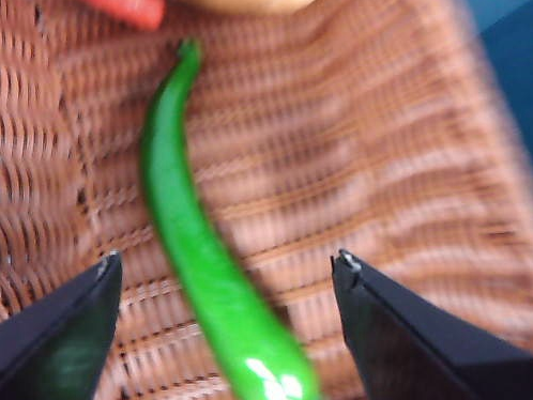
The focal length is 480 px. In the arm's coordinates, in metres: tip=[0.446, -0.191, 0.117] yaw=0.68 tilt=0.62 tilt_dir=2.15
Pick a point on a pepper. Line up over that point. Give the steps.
Pepper: pixel (210, 265)
Spot straight below the gripper: (218, 277)
Error right in the picture ≈ -0.004 m
Error up in the picture ≈ 0.005 m
Picture right, in the arm's axes = (cos(yaw), sin(yaw)) = (cos(0.68), sin(0.68)) = (0.778, 0.629)
Picture up, in the arm's axes = (-sin(yaw), cos(yaw)) = (-0.629, 0.778)
Move = error right × picture right + error up × picture up = -0.004 × (0.778, 0.629) + 0.005 × (-0.629, 0.778) = (-0.006, 0.001) m
New position = tip + move = (0.446, -0.191) + (-0.006, 0.001) = (0.440, -0.190) m
Distance to move = √((-0.006)² + 0.001²) = 0.006 m
Lined up already (within 0.02 m)? 0.006 < 0.02, so yes
